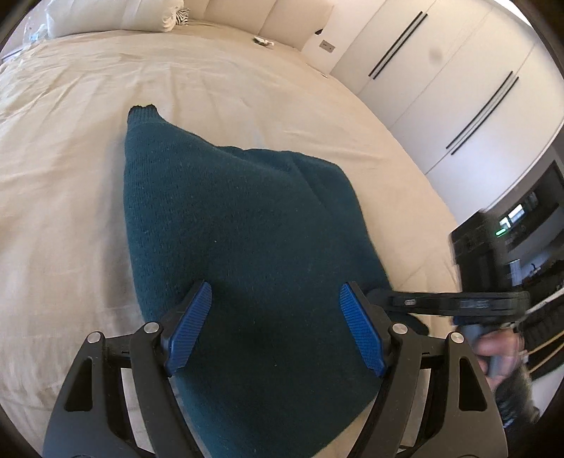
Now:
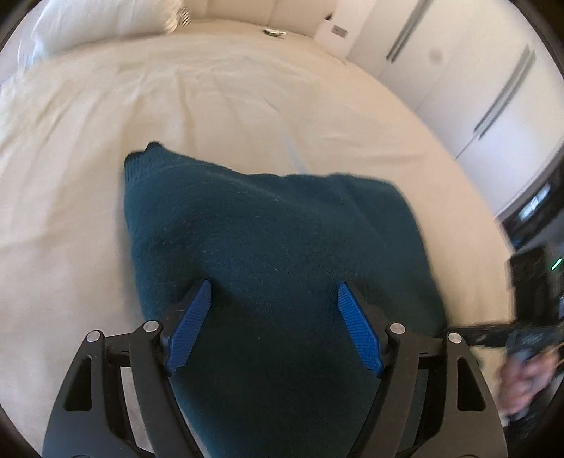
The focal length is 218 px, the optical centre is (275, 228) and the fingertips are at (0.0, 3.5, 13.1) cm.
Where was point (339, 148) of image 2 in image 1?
[299, 141]
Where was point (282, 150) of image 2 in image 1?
[249, 138]
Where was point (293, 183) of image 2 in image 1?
[252, 154]
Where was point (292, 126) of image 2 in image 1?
[262, 121]
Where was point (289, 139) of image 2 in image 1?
[257, 130]
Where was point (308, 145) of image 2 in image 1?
[273, 136]
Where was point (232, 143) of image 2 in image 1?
[211, 127]
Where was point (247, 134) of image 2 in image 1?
[222, 123]
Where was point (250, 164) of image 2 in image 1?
[221, 141]
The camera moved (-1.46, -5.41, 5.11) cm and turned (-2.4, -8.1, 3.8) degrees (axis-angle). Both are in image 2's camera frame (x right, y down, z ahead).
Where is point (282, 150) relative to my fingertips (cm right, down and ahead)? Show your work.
In image 1: (249, 138)
Lens distortion: too large to triangulate
Depth by eye ≈ 25.5 cm
Right of the camera ≈ 0.9 cm
Down from the camera ≈ -9.5 cm
Offset = (right, down, depth) − fingertips = (0.9, -9.5, 25.5) − (0.0, 3.5, 13.1) = (0.9, -13.0, 12.4) cm
Would the fingertips close on that exact spot? no
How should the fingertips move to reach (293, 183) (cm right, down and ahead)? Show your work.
In image 1: (252, 154)
Lens distortion: too large to triangulate
Depth by eye ≈ 17.1 cm
Right of the camera = (x − centre x) × depth ÷ focal length = (293 − 275) × 17.1 ÷ 218 = 1.4 cm
Down from the camera = (y − centre y) × depth ÷ focal length = (183 − 228) × 17.1 ÷ 218 = -3.5 cm
Offset = (right, down, depth) − fingertips = (1.4, -3.5, 17.1) − (0.0, 3.5, 13.1) = (1.4, -7.0, 4.0) cm
Would the fingertips close on that exact spot? no
